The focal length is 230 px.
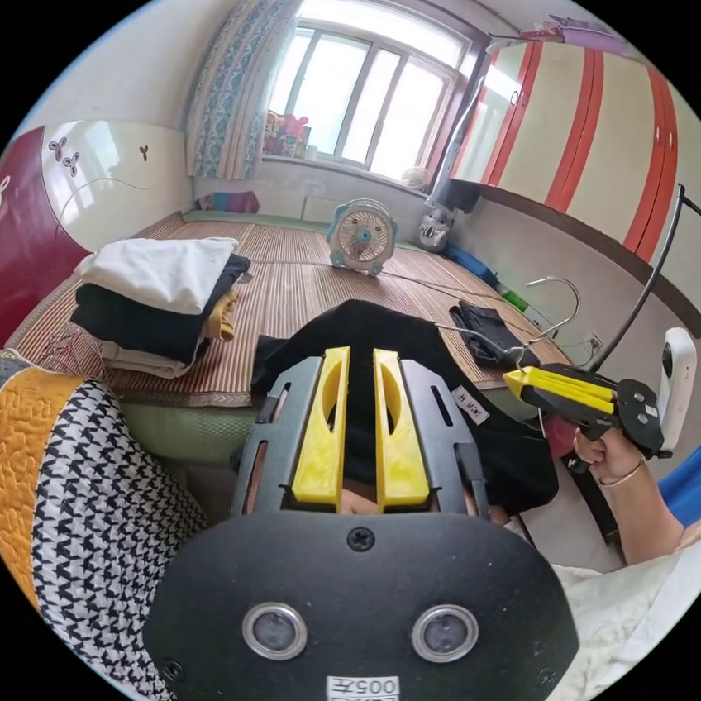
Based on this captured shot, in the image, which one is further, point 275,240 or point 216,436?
point 275,240

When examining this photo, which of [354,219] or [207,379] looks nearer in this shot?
[207,379]

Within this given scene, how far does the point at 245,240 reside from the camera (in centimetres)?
120.6

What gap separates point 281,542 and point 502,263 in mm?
2404

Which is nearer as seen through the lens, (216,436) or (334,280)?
(216,436)

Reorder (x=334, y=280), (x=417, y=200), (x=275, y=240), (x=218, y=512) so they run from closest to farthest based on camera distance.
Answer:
(x=218, y=512)
(x=334, y=280)
(x=275, y=240)
(x=417, y=200)

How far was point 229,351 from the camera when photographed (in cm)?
55.3

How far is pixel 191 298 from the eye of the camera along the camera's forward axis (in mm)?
374

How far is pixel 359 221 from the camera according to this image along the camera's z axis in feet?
3.40

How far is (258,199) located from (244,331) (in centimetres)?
177.0

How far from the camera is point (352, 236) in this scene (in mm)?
1059

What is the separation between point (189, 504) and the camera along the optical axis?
0.48m

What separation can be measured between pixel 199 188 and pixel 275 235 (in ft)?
3.38

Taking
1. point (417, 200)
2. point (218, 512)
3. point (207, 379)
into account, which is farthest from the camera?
point (417, 200)

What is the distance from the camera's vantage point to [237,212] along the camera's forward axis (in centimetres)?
172.7

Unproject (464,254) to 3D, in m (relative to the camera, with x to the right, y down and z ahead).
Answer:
(1.111, -0.960, 2.010)

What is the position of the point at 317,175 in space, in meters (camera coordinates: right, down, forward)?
(-0.316, -1.554, 1.734)

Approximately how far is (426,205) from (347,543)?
2.66 m

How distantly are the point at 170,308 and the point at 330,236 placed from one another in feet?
2.83

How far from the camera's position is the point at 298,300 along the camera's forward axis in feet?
2.63

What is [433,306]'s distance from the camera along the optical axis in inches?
41.54

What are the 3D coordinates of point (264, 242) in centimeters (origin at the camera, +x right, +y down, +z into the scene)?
(-51.4, -63.7, 124.8)

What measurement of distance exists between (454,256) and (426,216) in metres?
0.51
